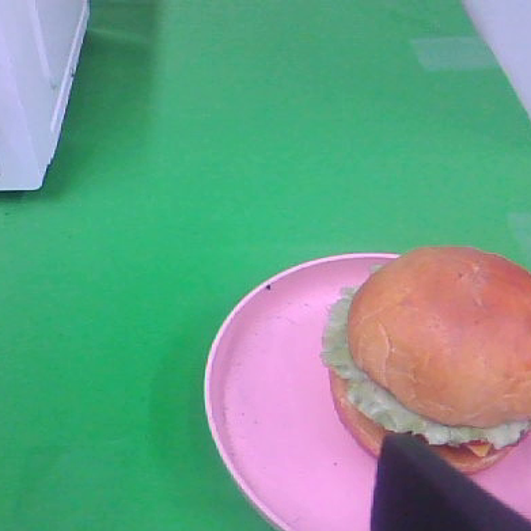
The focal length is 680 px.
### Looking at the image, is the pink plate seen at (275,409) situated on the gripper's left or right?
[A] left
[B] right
[B]

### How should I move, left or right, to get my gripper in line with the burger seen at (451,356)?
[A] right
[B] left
[A]

